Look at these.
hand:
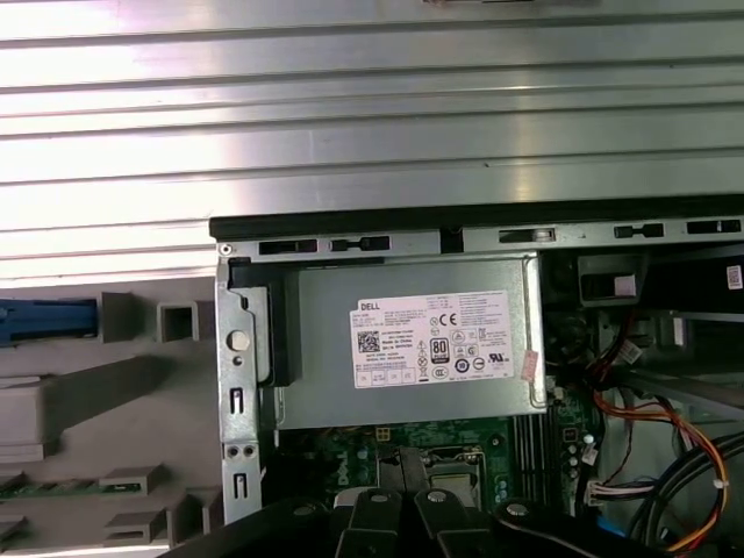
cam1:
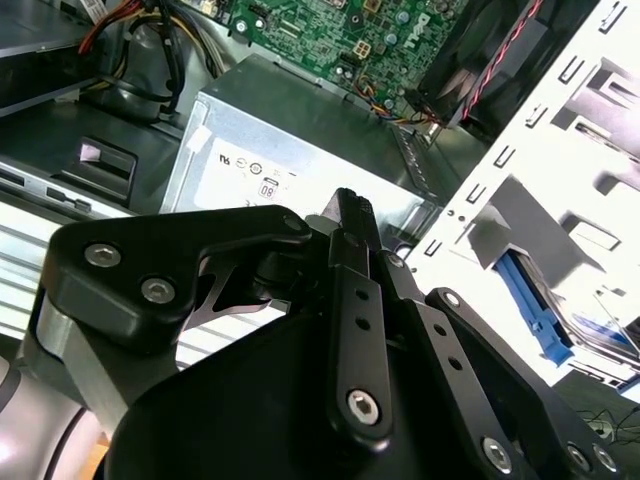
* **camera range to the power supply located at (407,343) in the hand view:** 8.7 inches
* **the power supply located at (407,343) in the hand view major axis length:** 4.6 inches
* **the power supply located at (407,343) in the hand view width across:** 3.0 inches
